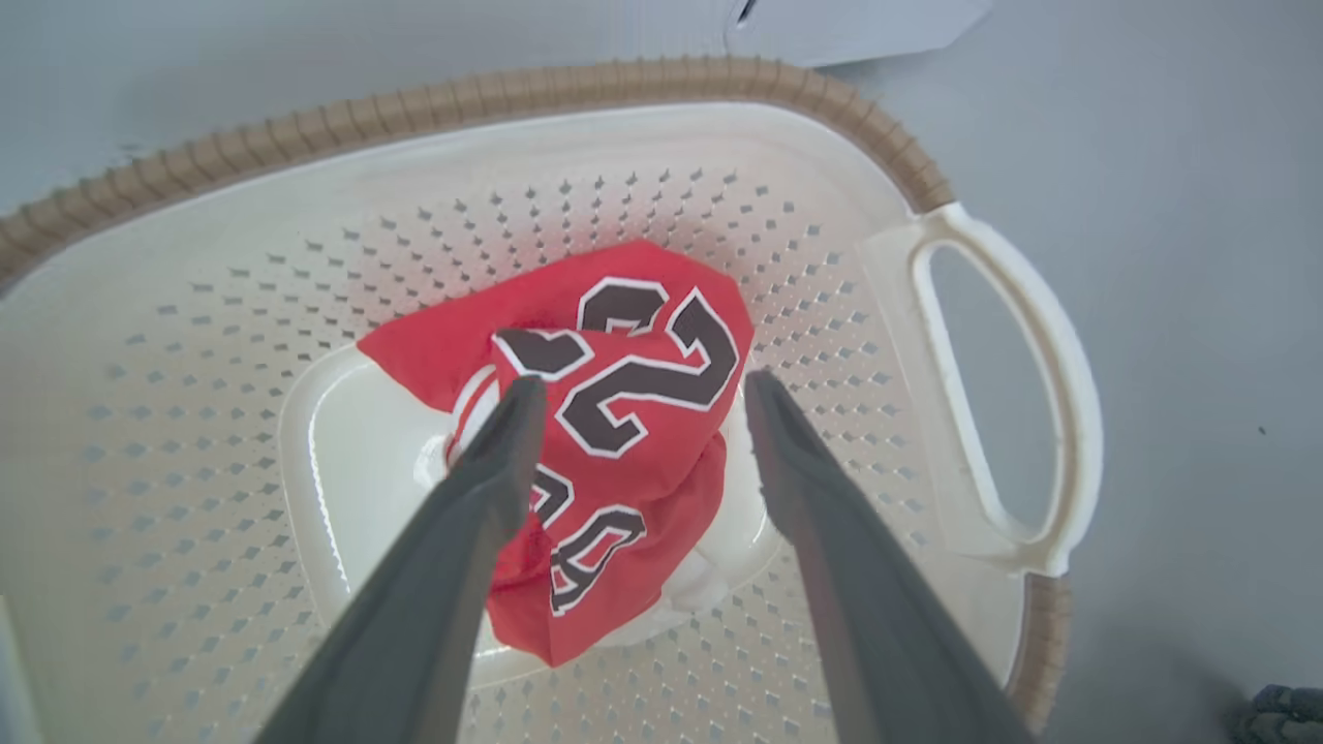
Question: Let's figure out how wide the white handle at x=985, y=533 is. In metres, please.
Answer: 0.056 metres

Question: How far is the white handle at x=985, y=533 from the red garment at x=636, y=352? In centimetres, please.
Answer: 13.3 centimetres

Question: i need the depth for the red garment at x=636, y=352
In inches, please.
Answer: 7.7 inches

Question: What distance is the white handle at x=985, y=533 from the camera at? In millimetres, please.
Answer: 164 millimetres

